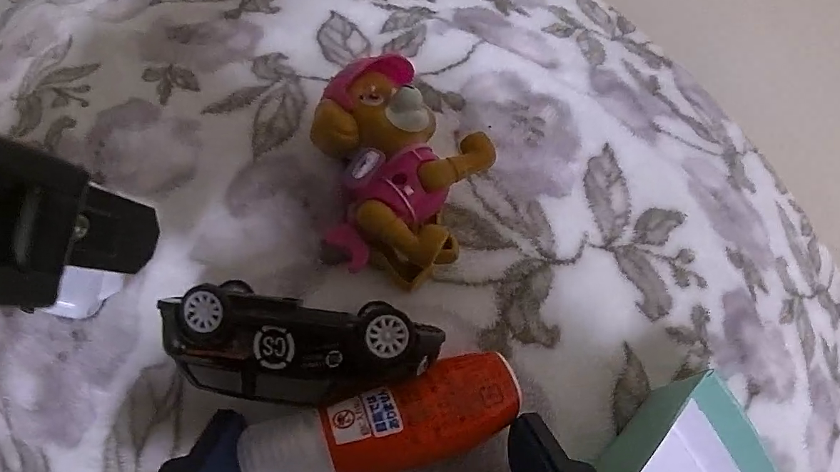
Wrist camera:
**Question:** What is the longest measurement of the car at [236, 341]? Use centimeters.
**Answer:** 6.7

